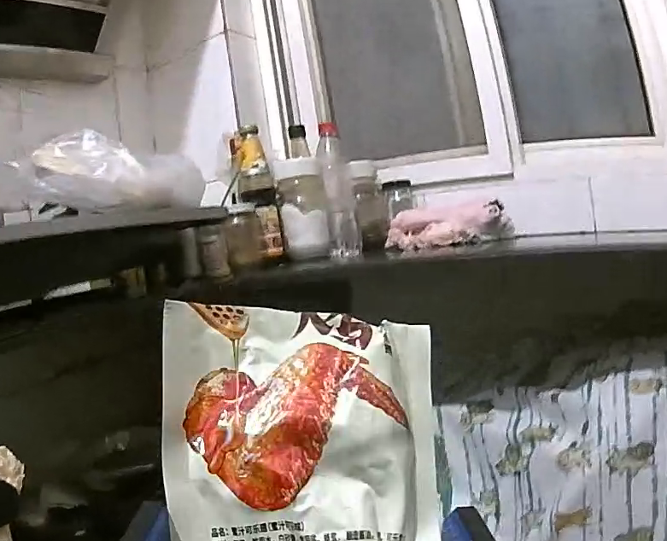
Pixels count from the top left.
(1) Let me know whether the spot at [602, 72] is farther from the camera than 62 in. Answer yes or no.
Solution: No
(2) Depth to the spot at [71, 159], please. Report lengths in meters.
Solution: About 0.509 m
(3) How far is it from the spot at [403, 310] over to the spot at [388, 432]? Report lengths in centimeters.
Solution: About 81.3 cm
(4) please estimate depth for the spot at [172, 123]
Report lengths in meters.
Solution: About 1.139 m
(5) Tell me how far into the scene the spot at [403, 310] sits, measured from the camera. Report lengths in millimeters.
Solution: About 923 mm
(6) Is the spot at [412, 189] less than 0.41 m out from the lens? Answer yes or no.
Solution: No
